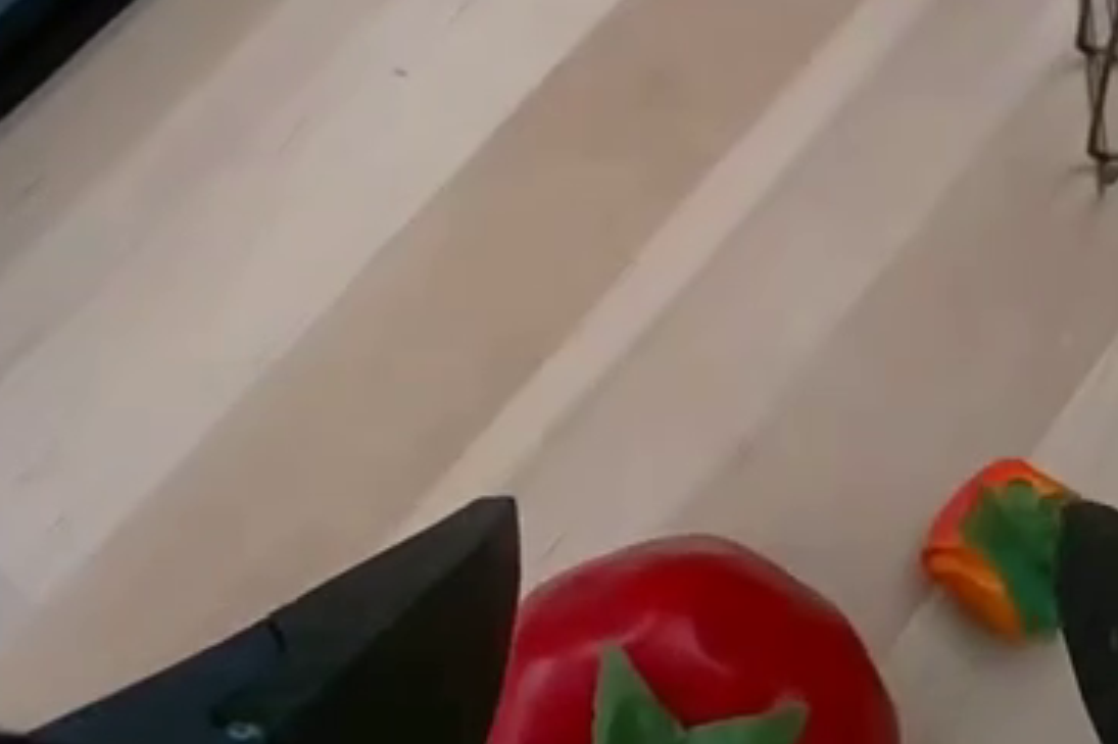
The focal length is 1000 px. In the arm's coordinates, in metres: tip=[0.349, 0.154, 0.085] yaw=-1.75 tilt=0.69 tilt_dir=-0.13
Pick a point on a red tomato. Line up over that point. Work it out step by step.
Red tomato: pixel (690, 736)
Where the gripper would land: (779, 605)
Offset right in the picture ≈ -0.014 m
Offset up in the picture ≈ -0.019 m
Picture right, in the arm's axes = (cos(yaw), sin(yaw)) = (cos(-1.75), sin(-1.75)) = (-0.178, -0.984)
Picture up, in the arm's axes = (-sin(yaw), cos(yaw)) = (0.984, -0.178)
Move = offset right · picture right + offset up · picture up = -0.014 · (-0.178, -0.984) + (-0.019) · (0.984, -0.178) = (-0.016, 0.017) m
Target = tip + move = (0.349, 0.154) + (-0.016, 0.017) = (0.333, 0.171) m
Length of the move = √((-0.016)² + 0.017²) = 0.023 m
Lined up already (within 0.02 m)? 0.023 ≥ 0.02, so no
